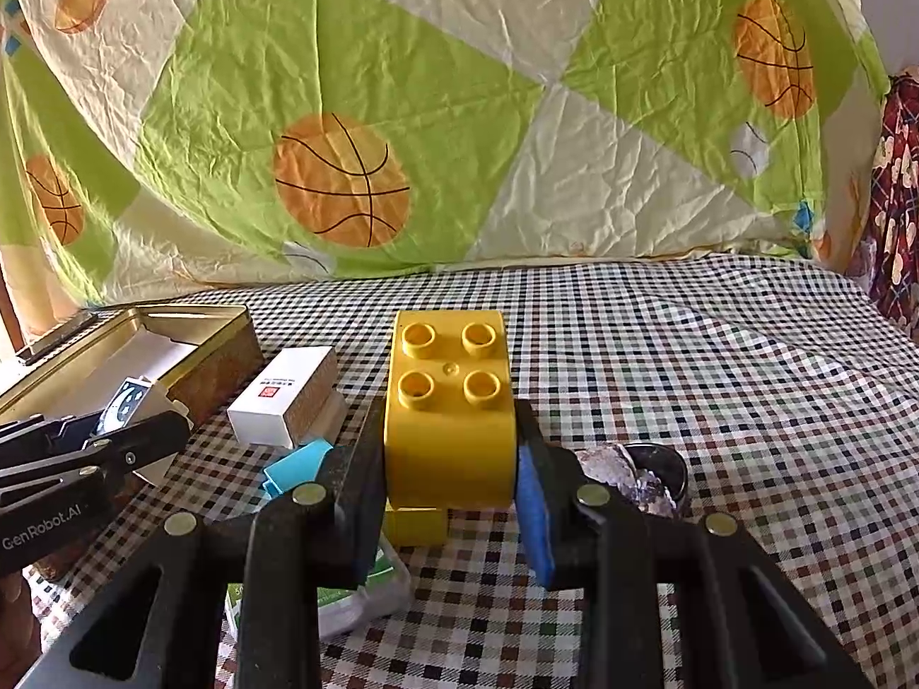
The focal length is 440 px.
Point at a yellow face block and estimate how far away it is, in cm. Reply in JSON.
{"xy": [451, 420], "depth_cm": 9.9}
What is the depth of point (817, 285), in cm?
34.7
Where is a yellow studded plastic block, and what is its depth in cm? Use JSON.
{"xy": [404, 525], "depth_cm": 17.4}
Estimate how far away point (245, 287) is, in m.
0.55
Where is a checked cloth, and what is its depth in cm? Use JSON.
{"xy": [624, 369], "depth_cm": 29.7}
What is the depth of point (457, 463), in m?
0.10
